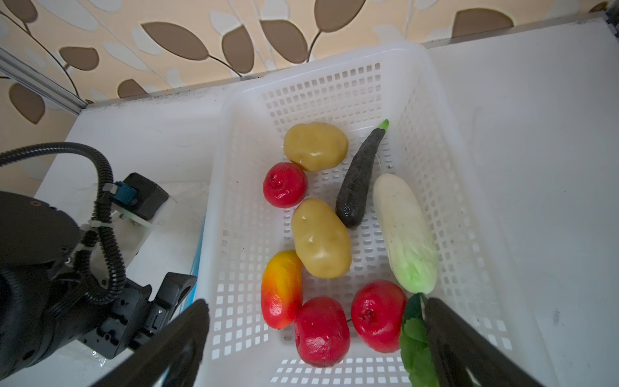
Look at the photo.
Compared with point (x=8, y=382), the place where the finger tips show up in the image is higher.
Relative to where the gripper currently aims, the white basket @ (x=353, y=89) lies 2 in right and 3 in up.
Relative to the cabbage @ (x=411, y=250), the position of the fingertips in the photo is lower.
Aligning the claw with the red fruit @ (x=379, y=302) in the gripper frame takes 2 in right and 4 in down.
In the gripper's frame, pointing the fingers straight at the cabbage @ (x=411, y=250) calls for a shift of 4 in right and 3 in down.
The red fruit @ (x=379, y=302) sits 6 in from the gripper's fingertips.
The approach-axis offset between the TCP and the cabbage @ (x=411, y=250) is 4 in.
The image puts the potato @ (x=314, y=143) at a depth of 12 in.
